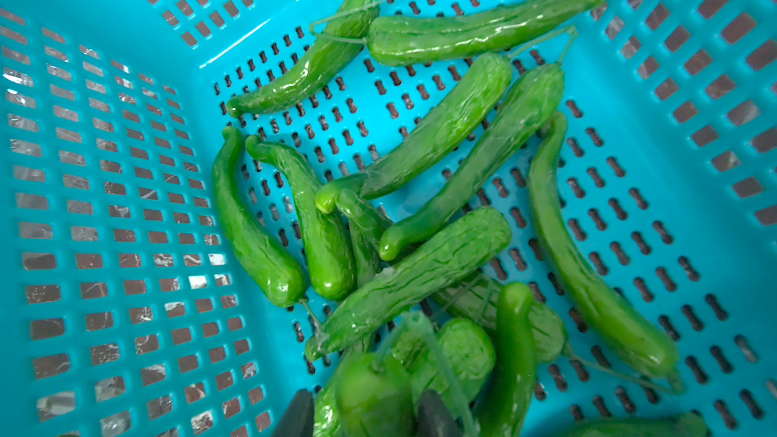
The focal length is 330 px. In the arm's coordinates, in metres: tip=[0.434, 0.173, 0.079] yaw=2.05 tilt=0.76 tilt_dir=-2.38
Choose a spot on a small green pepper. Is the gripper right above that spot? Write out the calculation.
Small green pepper: at (374, 418)
Spot straight below the gripper: (365, 407)
Offset right in the image ≈ 0.006 m
Offset up in the image ≈ 0.000 m
Image right, in the arm's axes = (cos(yaw), sin(yaw)) = (cos(2.05), sin(2.05)) = (-0.461, 0.887)
Image up, in the arm's axes = (-sin(yaw), cos(yaw)) = (-0.887, -0.461)
Move = offset right * image right + offset up * image up = 0.006 * (-0.461, 0.887) + 0.000 * (-0.887, -0.461) = (-0.003, 0.005) m
Target = tip + move = (0.434, 0.173) + (-0.003, 0.005) = (0.431, 0.178) m
Distance to move = sqrt((-0.003)^2 + 0.005^2) = 0.006 m
Lined up (within 0.02 m)? 0.006 < 0.02, so yes
